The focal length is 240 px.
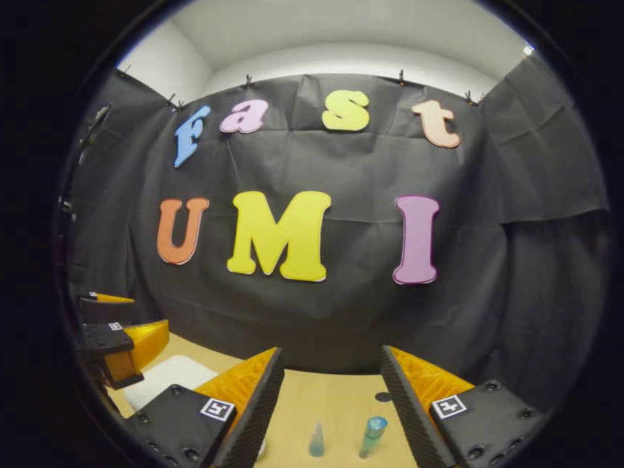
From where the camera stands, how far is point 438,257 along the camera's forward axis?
0.718 metres

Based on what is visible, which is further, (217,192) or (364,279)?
(217,192)

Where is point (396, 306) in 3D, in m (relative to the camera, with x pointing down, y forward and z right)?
(0.262, 0.714, 0.277)

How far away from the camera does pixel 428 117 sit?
798 millimetres

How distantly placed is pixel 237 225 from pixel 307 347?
0.552 metres

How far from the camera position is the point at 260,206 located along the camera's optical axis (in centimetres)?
83.3

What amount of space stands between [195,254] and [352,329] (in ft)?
2.229

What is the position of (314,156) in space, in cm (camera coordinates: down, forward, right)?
(-31.9, 82.7, 0.8)

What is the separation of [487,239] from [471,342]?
437 mm

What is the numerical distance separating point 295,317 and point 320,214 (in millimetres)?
398

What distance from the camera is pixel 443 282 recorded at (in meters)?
0.705

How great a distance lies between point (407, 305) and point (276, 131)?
871mm

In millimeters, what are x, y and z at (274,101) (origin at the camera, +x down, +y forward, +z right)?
(-672, 900, -171)

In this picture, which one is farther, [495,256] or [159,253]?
[159,253]

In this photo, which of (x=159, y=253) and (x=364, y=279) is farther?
(x=159, y=253)

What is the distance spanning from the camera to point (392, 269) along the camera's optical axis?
722 millimetres

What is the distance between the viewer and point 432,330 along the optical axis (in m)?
0.684

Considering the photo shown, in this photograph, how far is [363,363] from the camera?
71.5 cm

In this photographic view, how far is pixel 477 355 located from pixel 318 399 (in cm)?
63.9

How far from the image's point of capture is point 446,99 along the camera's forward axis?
0.802m

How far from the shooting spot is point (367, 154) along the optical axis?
80.2cm
